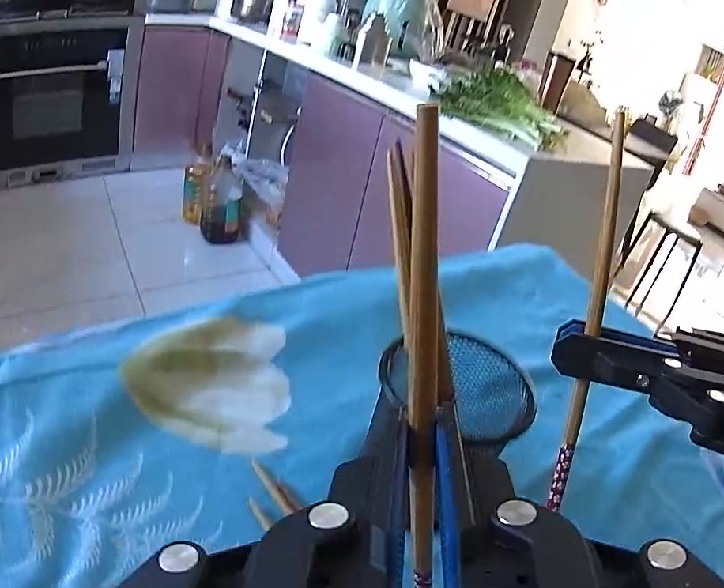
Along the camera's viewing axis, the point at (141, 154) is 223 centimeters out.
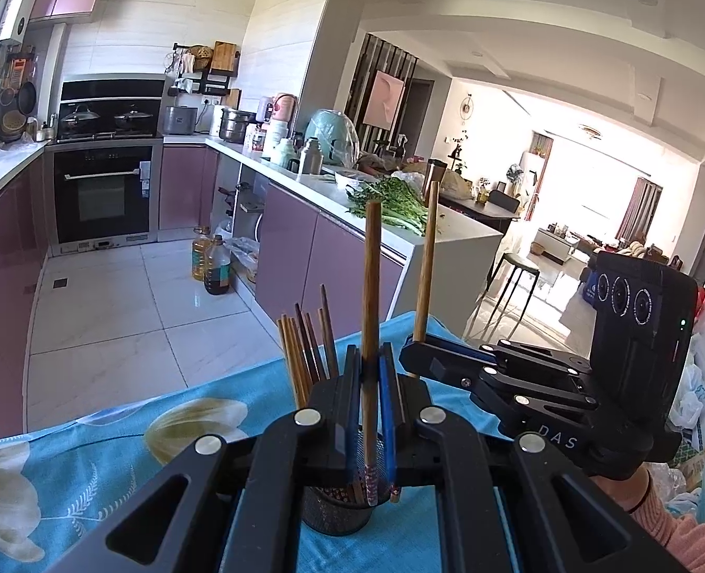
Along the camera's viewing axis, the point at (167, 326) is 145 centimeters out.
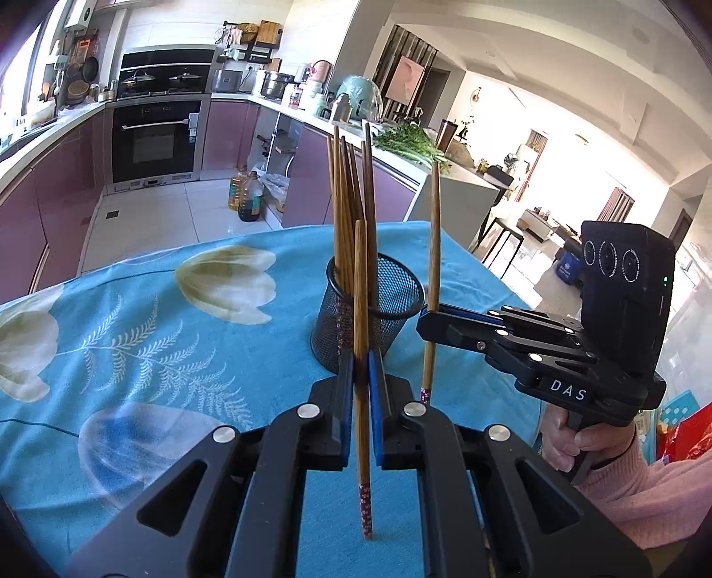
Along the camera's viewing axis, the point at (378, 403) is 8 centimeters out.
